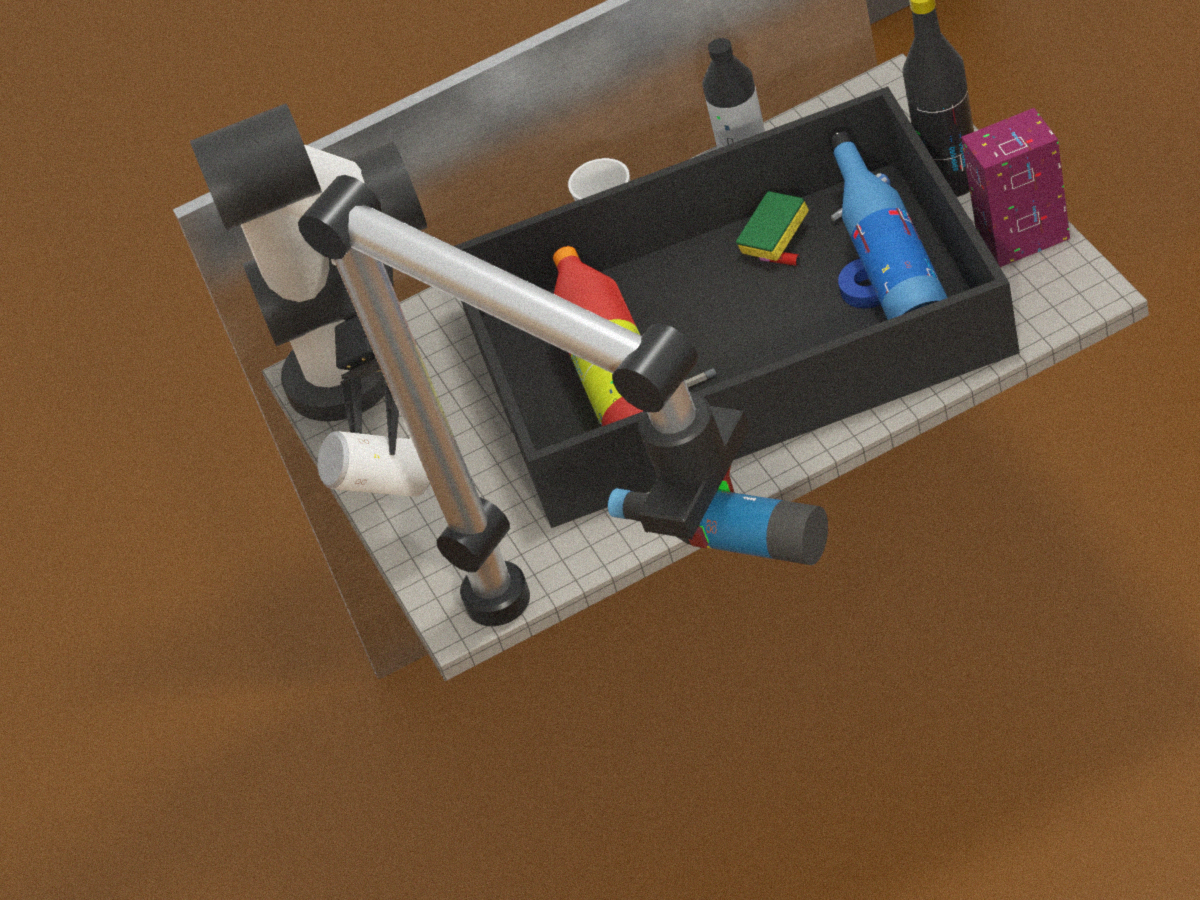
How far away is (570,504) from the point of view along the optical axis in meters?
3.368

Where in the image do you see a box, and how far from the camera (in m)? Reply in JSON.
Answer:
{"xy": [1016, 186], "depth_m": 3.437}

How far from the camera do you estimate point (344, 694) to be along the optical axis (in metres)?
4.309

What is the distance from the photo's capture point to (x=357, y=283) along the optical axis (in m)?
2.929

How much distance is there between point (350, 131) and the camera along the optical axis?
3.660m

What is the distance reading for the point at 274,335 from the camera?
136.70 inches

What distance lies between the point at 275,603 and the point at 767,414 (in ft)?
4.387

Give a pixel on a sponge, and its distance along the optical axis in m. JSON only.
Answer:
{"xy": [772, 225], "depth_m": 3.589}

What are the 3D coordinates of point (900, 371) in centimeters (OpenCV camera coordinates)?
(35.6, -9.3, 337.9)

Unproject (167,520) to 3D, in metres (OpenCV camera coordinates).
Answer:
(-0.703, 0.115, 4.634)

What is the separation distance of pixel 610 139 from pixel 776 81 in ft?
0.833

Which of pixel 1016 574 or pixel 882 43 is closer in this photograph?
pixel 1016 574

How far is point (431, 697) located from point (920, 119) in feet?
4.110

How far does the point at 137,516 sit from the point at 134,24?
4.316ft

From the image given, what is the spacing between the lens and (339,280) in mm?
3459

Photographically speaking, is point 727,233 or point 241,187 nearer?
point 241,187

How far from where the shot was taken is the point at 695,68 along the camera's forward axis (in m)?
3.842

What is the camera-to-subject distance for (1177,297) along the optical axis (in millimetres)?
4497

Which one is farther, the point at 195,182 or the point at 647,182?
the point at 195,182
